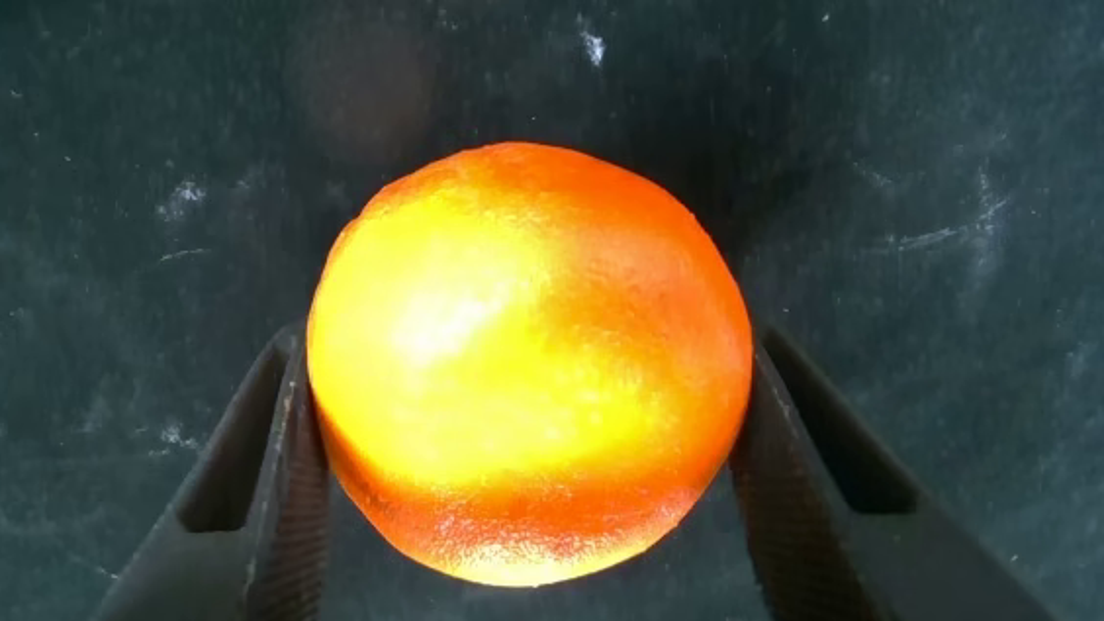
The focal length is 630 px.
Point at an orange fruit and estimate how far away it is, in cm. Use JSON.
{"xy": [531, 330], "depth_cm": 8.1}
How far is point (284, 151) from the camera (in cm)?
11.8
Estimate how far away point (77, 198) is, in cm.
11.8
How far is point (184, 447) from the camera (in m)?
0.144
